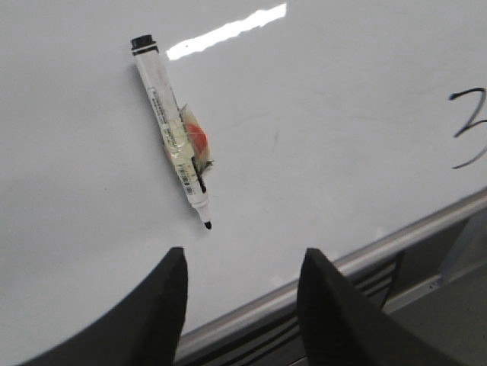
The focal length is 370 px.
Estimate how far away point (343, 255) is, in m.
0.336
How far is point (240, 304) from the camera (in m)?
0.322
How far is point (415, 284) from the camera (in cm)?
67.1
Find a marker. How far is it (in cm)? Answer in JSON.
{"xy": [151, 68], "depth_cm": 23.0}
